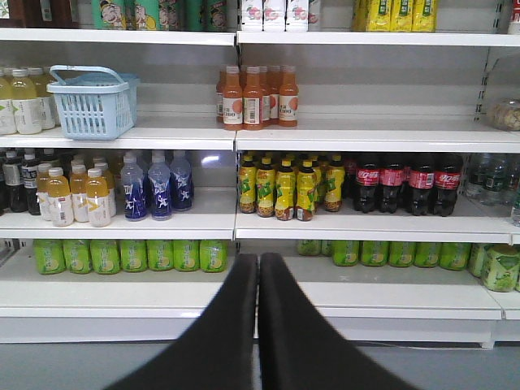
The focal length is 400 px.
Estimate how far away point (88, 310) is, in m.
1.33
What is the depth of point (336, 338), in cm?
7.6
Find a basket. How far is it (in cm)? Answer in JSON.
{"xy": [91, 101], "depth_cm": 99.7}
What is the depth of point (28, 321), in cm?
135.8
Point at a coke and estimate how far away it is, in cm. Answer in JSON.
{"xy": [392, 182], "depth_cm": 122.3}
